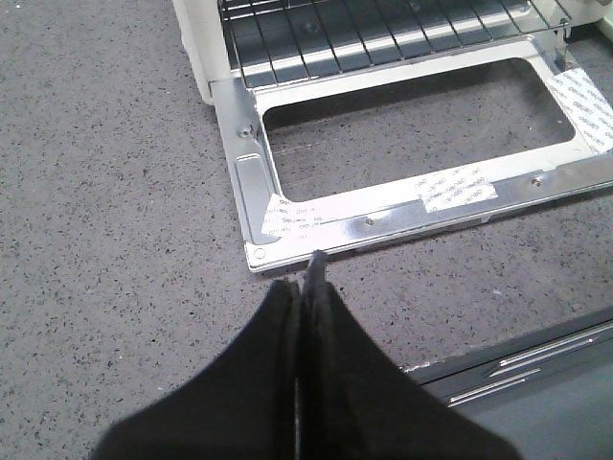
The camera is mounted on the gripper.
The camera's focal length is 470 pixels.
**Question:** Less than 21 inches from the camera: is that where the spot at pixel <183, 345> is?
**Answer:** yep

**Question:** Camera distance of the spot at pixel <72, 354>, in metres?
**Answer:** 0.304 metres

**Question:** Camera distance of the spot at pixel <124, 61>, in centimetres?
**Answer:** 44.5 centimetres

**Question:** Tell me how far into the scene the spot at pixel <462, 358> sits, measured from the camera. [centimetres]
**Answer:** 30.4 centimetres

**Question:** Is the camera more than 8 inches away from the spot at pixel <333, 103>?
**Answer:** yep

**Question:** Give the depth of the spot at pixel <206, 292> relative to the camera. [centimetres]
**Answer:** 32.2 centimetres

